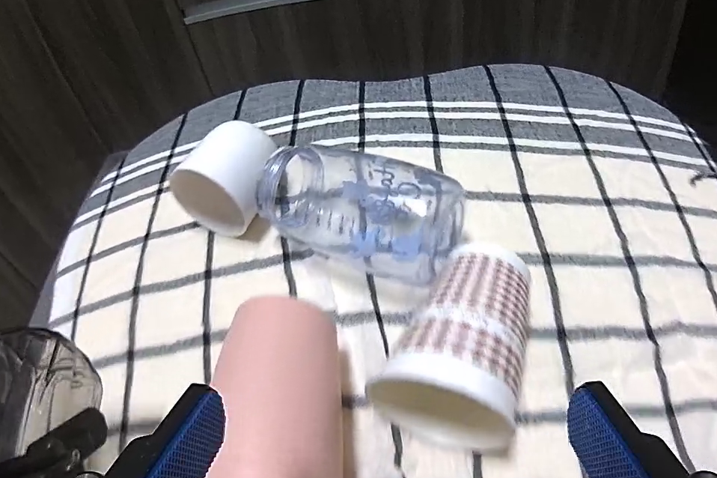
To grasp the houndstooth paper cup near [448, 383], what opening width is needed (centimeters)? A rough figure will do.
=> About 6 cm, judging by the image.
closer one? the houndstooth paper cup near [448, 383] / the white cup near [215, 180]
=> The nearer one is the houndstooth paper cup.
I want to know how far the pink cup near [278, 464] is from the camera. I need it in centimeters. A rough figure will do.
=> Somewhere near 17 cm.
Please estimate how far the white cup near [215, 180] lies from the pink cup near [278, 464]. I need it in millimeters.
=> Estimated: 186 mm.
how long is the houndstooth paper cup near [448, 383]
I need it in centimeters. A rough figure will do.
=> My estimate is 10 cm.
